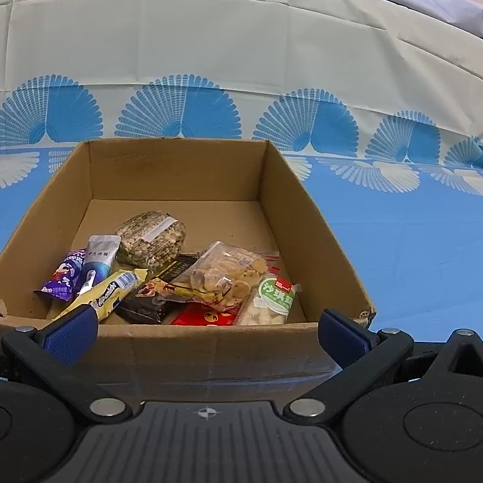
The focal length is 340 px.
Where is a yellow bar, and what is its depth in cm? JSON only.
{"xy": [109, 295], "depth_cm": 31.5}
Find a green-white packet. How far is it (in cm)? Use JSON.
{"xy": [270, 300], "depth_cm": 30.7}
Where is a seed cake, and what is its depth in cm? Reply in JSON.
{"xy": [151, 238], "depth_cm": 39.7}
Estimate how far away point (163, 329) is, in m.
0.20
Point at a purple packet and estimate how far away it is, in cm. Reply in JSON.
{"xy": [65, 281], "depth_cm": 31.1}
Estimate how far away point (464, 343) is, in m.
0.07
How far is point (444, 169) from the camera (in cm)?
77.8
